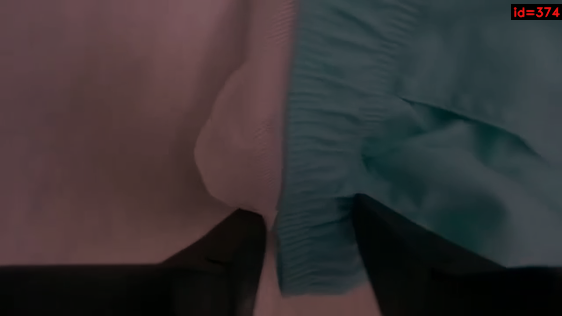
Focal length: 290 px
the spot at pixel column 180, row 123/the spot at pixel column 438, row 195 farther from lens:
the spot at pixel column 438, row 195
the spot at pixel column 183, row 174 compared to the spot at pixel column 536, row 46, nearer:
the spot at pixel column 183, row 174
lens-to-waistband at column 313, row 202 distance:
0.100 m
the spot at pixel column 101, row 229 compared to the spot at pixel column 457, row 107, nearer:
the spot at pixel column 101, row 229
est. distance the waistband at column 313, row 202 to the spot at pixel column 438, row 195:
0.060 m
